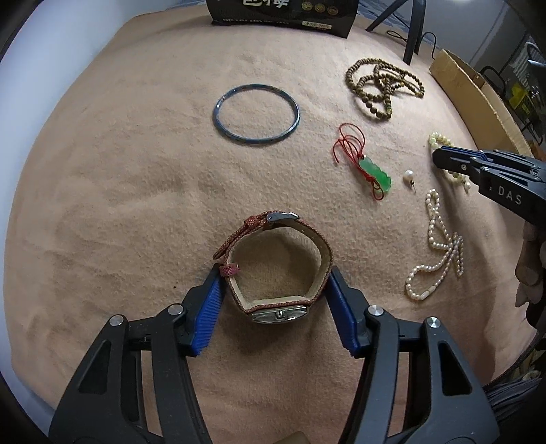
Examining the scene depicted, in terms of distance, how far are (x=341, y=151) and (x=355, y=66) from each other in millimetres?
147

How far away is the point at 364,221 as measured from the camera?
13.3 centimetres

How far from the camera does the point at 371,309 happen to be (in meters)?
0.074

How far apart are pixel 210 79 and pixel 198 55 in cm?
6.8

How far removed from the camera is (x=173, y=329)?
0.062m

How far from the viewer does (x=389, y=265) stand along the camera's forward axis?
0.125 m

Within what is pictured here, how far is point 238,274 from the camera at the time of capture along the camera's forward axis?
11.9 cm

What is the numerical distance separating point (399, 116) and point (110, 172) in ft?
0.913

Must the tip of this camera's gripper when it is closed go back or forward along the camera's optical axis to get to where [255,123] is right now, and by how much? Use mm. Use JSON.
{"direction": "forward", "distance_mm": 23}

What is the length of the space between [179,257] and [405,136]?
0.704ft

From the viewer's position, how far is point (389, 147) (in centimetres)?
15.6

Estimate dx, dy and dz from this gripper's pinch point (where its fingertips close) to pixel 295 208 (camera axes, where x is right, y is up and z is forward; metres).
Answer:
(0.014, 0.039, 0.003)

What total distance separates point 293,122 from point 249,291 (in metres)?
0.129

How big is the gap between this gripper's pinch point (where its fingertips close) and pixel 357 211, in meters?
0.068

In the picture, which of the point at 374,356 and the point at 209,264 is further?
the point at 209,264

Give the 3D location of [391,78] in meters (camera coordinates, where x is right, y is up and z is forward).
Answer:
(0.142, 0.166, 0.184)

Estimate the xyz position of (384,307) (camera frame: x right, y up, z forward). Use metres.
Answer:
(0.073, -0.060, 0.115)

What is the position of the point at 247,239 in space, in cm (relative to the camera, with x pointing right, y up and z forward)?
(-1.6, -1.4, 12.5)

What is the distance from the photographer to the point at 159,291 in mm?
111

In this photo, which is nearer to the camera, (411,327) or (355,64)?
(411,327)

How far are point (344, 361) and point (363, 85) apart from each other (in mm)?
252

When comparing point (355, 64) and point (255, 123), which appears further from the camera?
point (355, 64)

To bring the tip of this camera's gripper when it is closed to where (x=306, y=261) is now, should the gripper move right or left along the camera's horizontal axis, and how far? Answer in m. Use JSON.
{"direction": "right", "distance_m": 0.020}

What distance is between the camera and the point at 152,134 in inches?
5.73

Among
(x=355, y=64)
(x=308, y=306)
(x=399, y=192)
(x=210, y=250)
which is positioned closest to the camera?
(x=308, y=306)

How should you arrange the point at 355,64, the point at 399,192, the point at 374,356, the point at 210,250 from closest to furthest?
the point at 374,356
the point at 210,250
the point at 399,192
the point at 355,64

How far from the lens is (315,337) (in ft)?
0.359
